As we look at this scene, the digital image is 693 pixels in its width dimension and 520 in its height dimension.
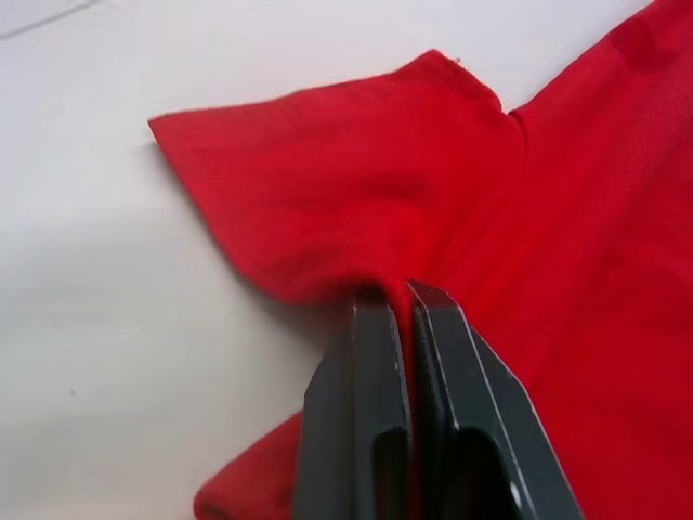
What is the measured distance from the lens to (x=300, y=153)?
0.434 feet

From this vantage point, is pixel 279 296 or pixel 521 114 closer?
pixel 279 296

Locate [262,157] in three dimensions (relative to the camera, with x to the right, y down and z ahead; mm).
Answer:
(-26, -31, 132)

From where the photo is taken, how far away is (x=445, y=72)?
0.162 metres

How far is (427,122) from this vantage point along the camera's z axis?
0.149m

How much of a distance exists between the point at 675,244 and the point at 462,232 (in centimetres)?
7.1

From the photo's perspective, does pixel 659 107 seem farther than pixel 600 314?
Yes

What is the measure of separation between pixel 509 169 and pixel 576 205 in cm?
2.4

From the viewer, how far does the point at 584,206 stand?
13.5cm

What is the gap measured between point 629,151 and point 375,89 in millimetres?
95

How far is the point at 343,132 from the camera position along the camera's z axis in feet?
0.453

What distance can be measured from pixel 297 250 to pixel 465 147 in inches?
2.94

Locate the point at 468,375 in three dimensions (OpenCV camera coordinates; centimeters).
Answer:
(1.8, 1.7, 6.3)

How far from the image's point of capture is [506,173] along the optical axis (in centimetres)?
14.2

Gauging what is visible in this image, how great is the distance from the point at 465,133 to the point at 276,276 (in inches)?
3.42

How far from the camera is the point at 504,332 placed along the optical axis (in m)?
0.104

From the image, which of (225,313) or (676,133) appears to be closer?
(225,313)

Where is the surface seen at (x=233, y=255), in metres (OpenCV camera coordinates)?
(-0.031, -0.001, 0.116)

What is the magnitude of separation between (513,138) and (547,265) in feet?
0.184

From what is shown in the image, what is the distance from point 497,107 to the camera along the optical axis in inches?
6.28

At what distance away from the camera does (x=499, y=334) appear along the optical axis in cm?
10.4
